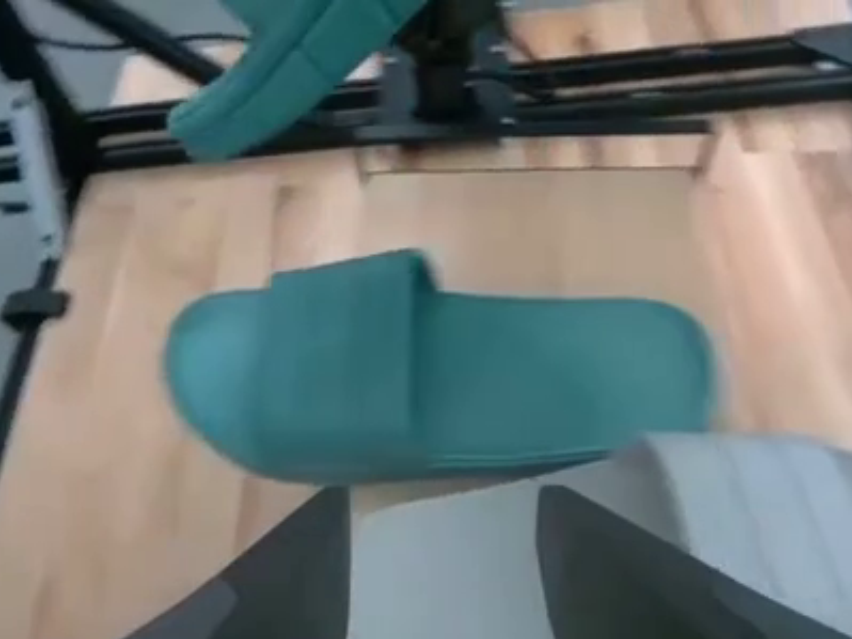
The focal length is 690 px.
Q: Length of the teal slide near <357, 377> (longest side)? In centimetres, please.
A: ~25cm
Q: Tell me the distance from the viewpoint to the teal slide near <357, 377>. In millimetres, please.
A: ~292mm
